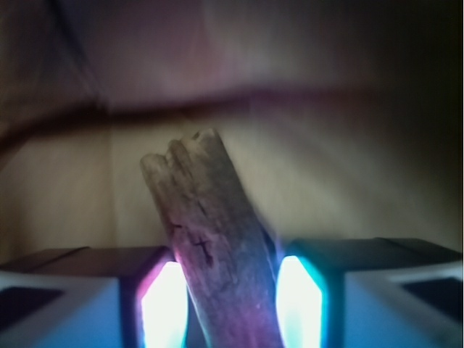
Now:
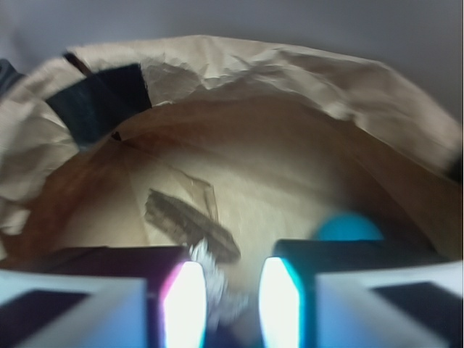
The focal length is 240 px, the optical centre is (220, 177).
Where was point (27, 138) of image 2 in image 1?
out of view
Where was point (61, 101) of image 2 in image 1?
moved
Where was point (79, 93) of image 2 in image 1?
moved
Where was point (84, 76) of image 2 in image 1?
out of view
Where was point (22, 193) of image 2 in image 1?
out of view
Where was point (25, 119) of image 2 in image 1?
out of view
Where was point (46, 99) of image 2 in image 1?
out of view
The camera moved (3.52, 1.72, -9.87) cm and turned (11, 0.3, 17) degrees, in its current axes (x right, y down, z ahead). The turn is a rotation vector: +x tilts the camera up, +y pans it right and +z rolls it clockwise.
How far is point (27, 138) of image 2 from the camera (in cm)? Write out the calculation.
Match in image 1: out of view, so can't triangulate
Estimated depth ≈ 8.9 cm
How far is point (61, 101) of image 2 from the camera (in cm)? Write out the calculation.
Match in image 1: it moved, so can't triangulate
Estimated depth ≈ 8.8 cm
